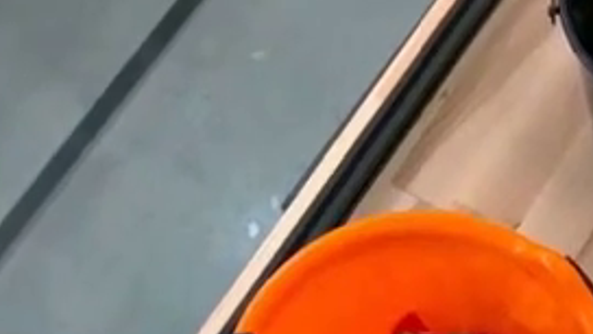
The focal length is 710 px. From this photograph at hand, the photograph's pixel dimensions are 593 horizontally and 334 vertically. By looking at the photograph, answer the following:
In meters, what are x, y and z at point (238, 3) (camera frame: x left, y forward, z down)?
(0.141, 1.762, -0.392)

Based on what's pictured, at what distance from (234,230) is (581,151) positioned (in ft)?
3.590

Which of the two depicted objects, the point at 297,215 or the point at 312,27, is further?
the point at 312,27

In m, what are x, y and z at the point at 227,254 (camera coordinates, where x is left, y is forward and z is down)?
(0.143, 1.458, 0.183)

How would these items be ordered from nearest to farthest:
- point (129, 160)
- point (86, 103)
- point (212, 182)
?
point (212, 182), point (129, 160), point (86, 103)

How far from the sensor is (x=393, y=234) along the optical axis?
31.0 centimetres

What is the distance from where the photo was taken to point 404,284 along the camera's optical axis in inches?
13.31

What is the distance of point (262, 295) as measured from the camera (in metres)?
0.315

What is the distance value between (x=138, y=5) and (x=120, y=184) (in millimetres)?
519

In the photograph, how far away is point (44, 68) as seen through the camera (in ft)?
6.270

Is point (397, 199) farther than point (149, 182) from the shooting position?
No

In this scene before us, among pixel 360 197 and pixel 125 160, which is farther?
pixel 125 160

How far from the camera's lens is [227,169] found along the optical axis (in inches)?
61.07

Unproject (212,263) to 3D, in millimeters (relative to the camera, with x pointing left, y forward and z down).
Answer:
(175, 1459, 201)

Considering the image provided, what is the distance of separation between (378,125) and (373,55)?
1.097 m

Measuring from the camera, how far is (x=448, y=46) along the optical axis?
19.02 inches

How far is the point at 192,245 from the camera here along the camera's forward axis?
1.496m

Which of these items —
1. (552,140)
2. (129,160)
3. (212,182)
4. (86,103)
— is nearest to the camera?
(552,140)

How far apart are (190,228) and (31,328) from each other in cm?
43.5

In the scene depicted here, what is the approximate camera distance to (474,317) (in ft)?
1.150

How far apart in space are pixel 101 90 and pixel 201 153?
381 mm

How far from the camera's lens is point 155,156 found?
64.52 inches

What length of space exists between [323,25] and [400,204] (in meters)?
1.222
